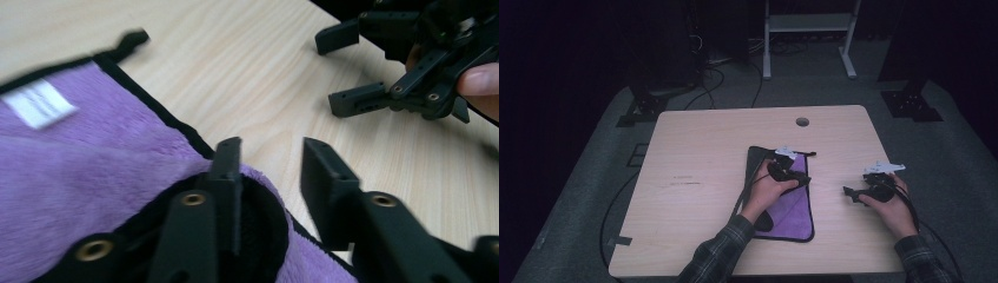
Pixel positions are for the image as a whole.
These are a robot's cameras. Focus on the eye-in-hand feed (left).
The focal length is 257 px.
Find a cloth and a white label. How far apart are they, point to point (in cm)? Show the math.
Cloth: pixel (88, 159), depth: about 10.7 cm
White label: pixel (38, 103), depth: about 13.2 cm
Difference in the image plane: about 5.1 cm
Depth difference = 13.2 - 10.7 = 2.5 cm
Distance = sqrt(difference in the image plane^2 + depth difference^2) = sqrt(5.1^2 + 2.5^2) = 5.7 cm
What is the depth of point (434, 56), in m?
0.180
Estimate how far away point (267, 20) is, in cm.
26.6
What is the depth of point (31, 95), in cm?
13.4
